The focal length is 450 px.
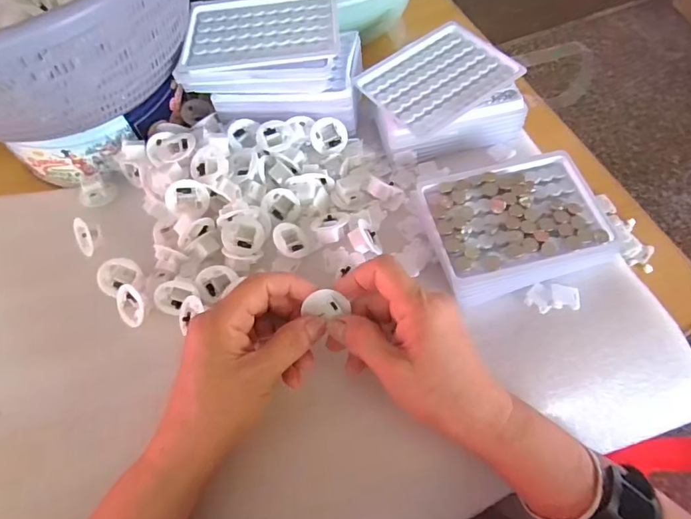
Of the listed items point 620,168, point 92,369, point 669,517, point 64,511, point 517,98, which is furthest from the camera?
point 620,168

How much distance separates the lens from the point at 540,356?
32.4cm

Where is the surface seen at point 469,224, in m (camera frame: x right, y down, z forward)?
(0.095, -0.027, 0.340)

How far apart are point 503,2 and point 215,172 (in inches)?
62.62

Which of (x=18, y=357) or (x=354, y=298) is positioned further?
(x=18, y=357)

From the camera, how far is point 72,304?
375 millimetres

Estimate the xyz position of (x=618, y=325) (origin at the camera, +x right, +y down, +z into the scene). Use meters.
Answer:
(0.204, 0.049, 0.328)

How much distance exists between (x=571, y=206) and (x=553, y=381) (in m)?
0.130

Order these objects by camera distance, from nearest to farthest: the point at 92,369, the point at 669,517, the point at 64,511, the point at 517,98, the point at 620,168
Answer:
the point at 669,517, the point at 64,511, the point at 92,369, the point at 517,98, the point at 620,168

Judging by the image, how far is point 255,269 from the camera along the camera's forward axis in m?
0.374

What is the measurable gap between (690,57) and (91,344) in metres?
1.960

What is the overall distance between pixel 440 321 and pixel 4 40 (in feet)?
1.002

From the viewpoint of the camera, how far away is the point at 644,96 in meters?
1.463

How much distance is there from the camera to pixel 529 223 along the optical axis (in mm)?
332

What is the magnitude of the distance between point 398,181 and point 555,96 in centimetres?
130.9

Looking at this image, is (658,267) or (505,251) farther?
(658,267)

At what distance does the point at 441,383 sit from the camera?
26.0 centimetres

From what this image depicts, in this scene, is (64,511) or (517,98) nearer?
(64,511)

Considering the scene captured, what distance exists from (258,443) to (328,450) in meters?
0.049

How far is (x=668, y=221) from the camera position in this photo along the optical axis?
1.175 meters

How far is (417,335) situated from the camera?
0.264 metres

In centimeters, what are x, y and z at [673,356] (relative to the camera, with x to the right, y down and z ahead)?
(24.0, 7.1, 32.1)

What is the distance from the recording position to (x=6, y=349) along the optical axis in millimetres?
342
